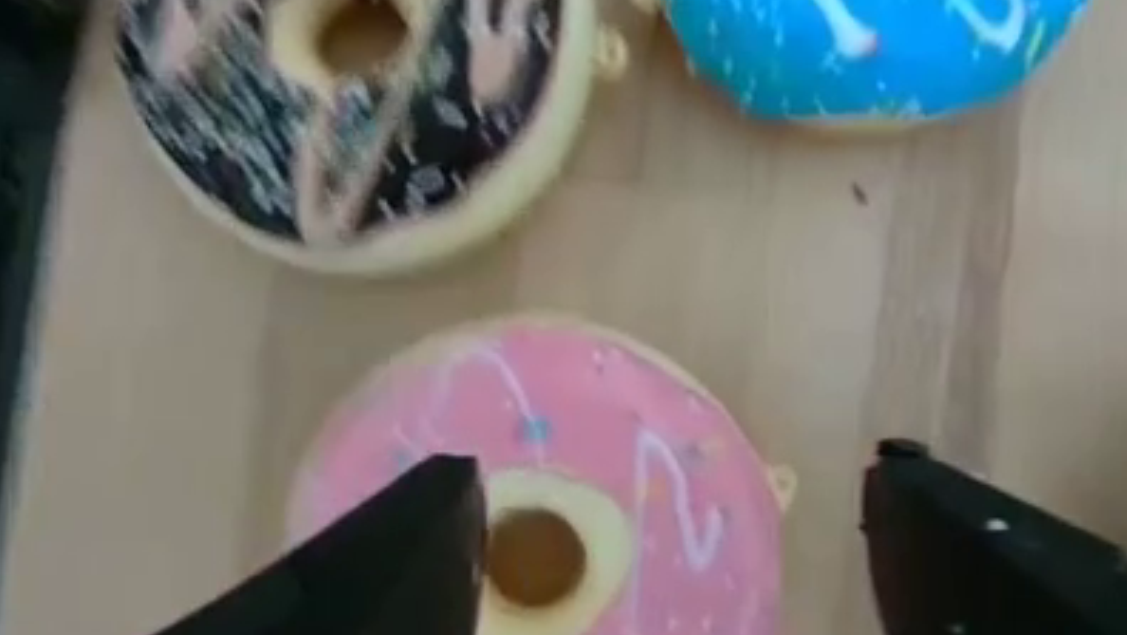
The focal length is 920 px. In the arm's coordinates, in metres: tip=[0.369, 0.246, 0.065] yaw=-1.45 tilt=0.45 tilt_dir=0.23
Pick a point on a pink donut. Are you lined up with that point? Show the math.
Pink donut: pixel (539, 553)
Where the gripper would land: (664, 456)
Offset right in the image ≈ -0.021 m
Offset up in the image ≈ -0.017 m
Image right, in the arm's axes = (cos(yaw), sin(yaw)) = (cos(-1.45), sin(-1.45)) = (0.121, -0.993)
Image up, in the arm's axes = (-sin(yaw), cos(yaw)) = (0.993, 0.121)
Move = offset right * image right + offset up * image up = -0.021 * (0.121, -0.993) + (-0.017) * (0.993, 0.121) = (-0.019, 0.019) m
New position = tip + move = (0.369, 0.246) + (-0.019, 0.019) = (0.350, 0.265) m
Length of the move = sqrt((-0.019)^2 + 0.019^2) = 0.027 m
Lined up (within 0.02 m)? 0.027 >= 0.02, so no
